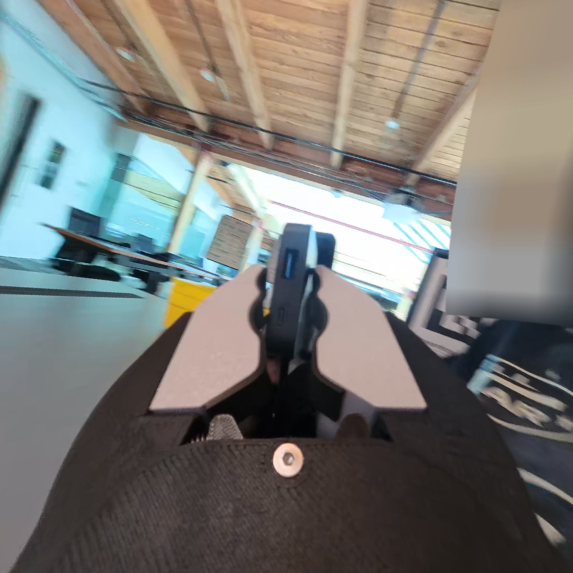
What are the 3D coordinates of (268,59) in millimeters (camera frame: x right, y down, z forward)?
(-210, -2748, 3069)

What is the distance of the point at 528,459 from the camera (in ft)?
0.616

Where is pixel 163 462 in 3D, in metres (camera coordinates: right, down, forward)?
(-0.024, 0.034, 0.049)

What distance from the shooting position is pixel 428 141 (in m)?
3.401

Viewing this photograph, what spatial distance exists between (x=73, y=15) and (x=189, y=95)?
152.0 cm

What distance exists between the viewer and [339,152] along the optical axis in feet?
12.048

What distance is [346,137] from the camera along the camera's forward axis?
155.37 inches

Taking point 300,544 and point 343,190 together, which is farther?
point 343,190

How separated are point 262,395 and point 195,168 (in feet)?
18.102

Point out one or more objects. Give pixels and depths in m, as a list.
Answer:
- yellow bin (185,298): 0.511 m
- switch (286,298): 0.108 m

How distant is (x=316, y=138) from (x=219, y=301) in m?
4.831

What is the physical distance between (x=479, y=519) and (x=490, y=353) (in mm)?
326

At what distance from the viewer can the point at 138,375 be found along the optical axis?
0.071 metres

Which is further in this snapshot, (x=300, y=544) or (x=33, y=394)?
(x=33, y=394)

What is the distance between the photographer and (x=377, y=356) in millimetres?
75

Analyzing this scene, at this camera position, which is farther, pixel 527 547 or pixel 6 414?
pixel 6 414

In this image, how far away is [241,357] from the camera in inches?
2.99

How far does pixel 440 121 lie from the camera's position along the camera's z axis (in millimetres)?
3036
